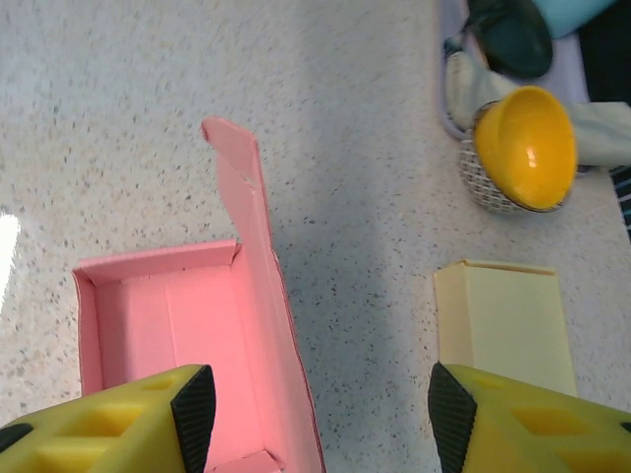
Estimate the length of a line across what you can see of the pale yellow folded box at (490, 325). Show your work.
Physical size ≈ 11.4 cm
Opposite edges: (437, 323), (567, 330)
Size in the image = √((567 - 437)² + (330 - 323)²) = 130 px
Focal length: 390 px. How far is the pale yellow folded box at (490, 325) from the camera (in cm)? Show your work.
Distance = focal length · physical size / size in the image = 390 · 11.4 / 130 = 34.2 cm
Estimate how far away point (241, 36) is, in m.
0.377
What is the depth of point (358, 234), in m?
0.351
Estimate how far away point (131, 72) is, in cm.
32.9
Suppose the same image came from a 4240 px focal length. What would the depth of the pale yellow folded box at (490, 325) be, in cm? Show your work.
Distance = focal length · physical size / size in the image = 4240 · 11.4 / 130 = 371.8 cm
